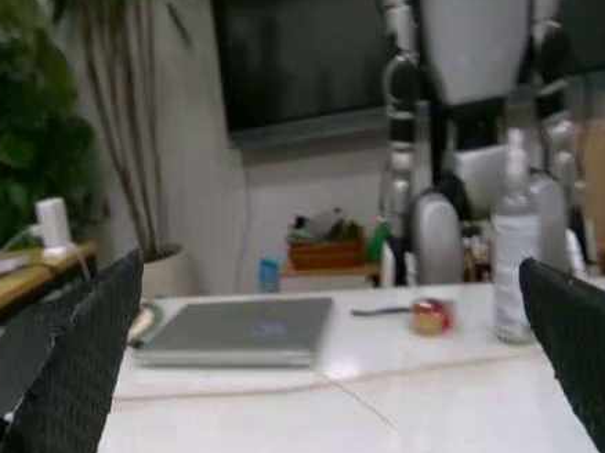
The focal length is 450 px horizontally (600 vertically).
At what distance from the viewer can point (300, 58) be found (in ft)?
7.661

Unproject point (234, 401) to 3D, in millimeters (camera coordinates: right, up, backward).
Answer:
(-97, -184, -614)

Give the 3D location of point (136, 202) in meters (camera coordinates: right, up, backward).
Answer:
(-0.990, 0.106, -2.608)

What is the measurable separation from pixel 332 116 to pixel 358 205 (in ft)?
1.344

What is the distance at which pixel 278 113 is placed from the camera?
240.6cm

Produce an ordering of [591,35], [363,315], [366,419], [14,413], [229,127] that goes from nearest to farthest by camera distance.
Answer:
1. [14,413]
2. [366,419]
3. [363,315]
4. [591,35]
5. [229,127]

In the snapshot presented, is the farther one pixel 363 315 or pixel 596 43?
pixel 596 43

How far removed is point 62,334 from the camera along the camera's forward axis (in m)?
0.079

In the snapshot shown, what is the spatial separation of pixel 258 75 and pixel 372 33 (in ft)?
1.962

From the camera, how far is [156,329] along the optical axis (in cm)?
85.4

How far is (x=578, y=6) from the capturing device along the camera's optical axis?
2039mm

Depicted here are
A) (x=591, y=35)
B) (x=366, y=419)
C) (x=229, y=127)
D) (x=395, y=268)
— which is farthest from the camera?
(x=229, y=127)

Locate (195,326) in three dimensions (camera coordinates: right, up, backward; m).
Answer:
(-0.195, -0.135, -0.792)

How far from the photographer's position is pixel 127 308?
0.108 meters

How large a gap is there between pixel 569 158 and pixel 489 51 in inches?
10.57

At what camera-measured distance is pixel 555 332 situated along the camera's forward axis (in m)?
0.108

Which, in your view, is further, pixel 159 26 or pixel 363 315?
pixel 159 26

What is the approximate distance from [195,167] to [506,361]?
229.5cm

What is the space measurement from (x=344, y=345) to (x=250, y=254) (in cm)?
201.6

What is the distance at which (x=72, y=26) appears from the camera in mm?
2632

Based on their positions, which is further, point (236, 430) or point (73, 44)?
point (73, 44)

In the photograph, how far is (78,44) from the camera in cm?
264.6

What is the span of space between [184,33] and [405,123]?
1700mm
